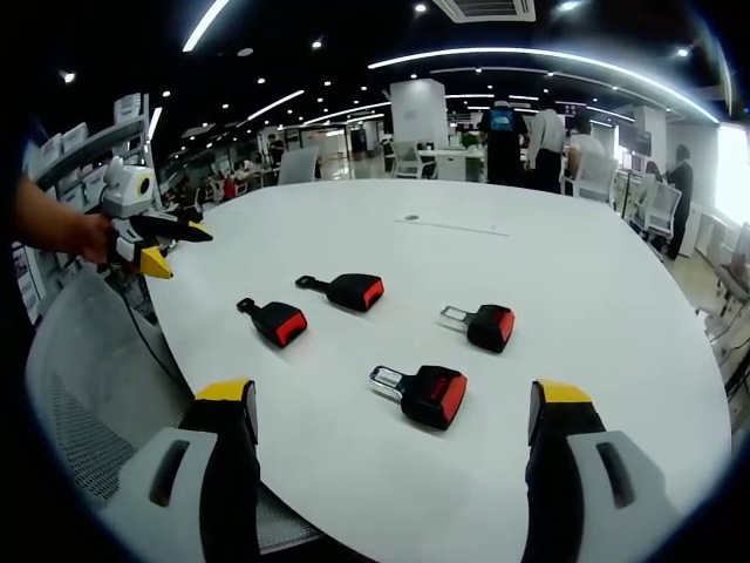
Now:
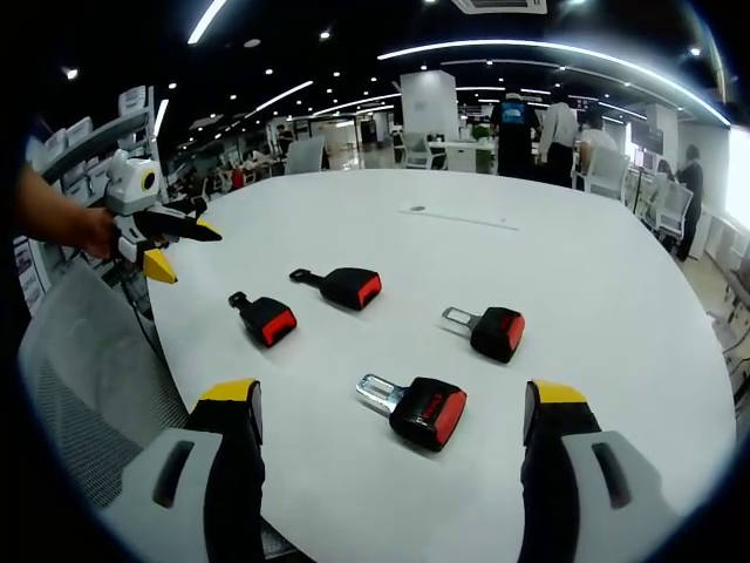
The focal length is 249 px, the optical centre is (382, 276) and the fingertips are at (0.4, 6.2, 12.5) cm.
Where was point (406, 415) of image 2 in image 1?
[415, 398]
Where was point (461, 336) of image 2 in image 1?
[458, 331]
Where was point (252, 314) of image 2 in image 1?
[264, 318]
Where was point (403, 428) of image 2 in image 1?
[413, 411]
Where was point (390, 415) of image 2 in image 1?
[401, 401]
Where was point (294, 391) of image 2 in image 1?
[310, 385]
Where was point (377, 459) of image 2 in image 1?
[391, 439]
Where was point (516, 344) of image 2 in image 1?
[507, 335]
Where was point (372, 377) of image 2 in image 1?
[382, 368]
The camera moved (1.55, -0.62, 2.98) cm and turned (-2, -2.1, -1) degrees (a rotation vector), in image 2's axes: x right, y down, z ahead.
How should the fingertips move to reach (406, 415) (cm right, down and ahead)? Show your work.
In image 1: (415, 398)
Lens distortion: too large to triangulate
Estimated depth ~ 15.7 cm
Right of the camera ~ 1.7 cm
Down from the camera ~ 9.9 cm
From the fingertips = (right, down, depth) - fingertips = (1.7, 9.9, 15.7) - (0.4, 6.2, 12.5) = (1.3, 3.7, 3.2) cm
If I closed now, would that point be between the fingertips? no
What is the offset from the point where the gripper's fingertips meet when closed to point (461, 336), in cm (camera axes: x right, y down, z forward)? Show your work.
In image 1: (458, 331)
Lens distortion: small
Without the rotation = (458, 331) rotated by (2, 2.1, 1) degrees = (467, 324)
Parallax in y = 324 - 336 = -12 px
Pixels from centre = 324 - 276 = 48 px
Depth = (focal length * move down - pixels from centre * move ahead) / parallax = (249 * (-0.62) - 48 * 2.98) / (-12) = (-154.38 - 143.04) / (-12) = -297.42 / (-12) = 24.8 cm
Right of the camera ~ 8.3 cm
Down from the camera ~ 6.2 cm
From the fingertips = (right, down, depth) - fingertips = (8.3, 6.2, 24.8) - (0.4, 6.2, 12.5) = (7.9, 0.0, 12.3) cm
If I closed now, would that point be between the fingertips? no
